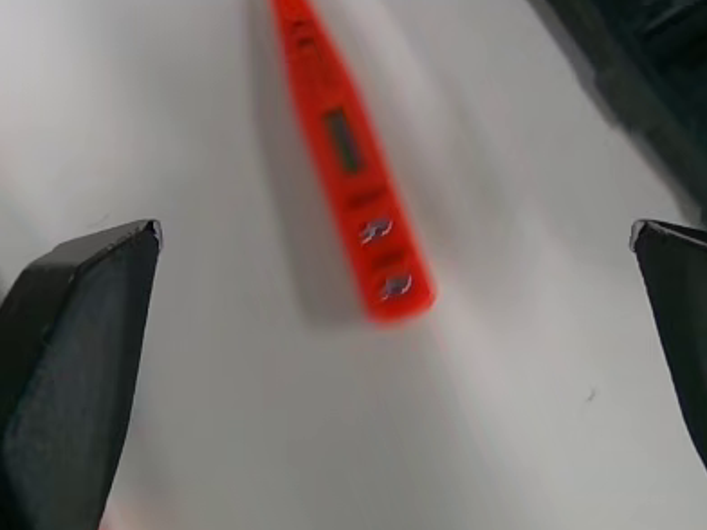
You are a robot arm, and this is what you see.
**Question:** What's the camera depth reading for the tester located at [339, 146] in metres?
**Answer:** 0.171

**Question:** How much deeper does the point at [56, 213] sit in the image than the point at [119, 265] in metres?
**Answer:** 0.081

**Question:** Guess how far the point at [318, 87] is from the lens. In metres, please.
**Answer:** 0.173

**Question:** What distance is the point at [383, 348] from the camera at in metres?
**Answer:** 0.172

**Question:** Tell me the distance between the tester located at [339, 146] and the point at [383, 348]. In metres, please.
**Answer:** 0.050

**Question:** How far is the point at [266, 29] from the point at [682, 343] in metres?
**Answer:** 0.127

